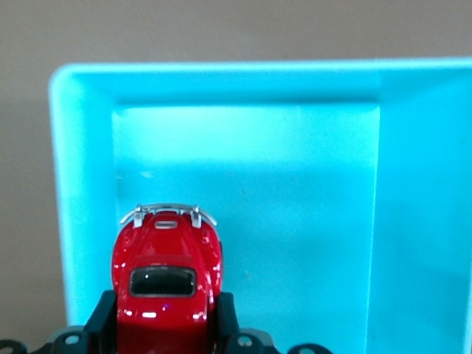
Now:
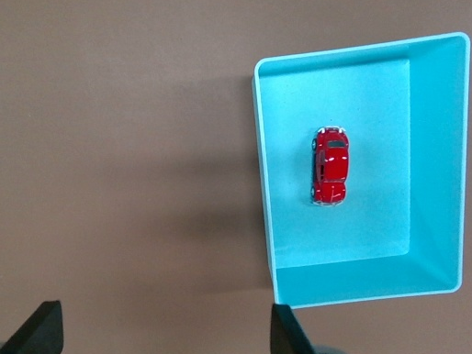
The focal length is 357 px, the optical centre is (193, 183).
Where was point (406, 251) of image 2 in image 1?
out of view
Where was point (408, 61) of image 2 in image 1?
[378, 109]
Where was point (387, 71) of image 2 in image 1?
[342, 120]
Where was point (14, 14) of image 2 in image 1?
out of view
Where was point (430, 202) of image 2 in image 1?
out of view
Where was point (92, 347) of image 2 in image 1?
out of view
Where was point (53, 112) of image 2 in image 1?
out of view
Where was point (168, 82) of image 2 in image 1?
out of view
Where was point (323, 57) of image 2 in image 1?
[210, 78]
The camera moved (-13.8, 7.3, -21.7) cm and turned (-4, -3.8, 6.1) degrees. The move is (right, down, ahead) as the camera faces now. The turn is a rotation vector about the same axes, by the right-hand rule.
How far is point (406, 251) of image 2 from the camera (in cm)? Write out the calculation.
In image 1: out of view, so can't triangulate
Depth by eye: about 54.8 cm
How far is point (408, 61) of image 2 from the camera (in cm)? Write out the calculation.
In image 1: (378, 109)
Lens distortion: small
With the camera's turn undone = (378, 109) rotated by (4, 3.8, -6.1) degrees = (402, 57)
Parallax in x = 402 - 408 = -6 px, too small to triangulate
Depth by eye: about 49.2 cm
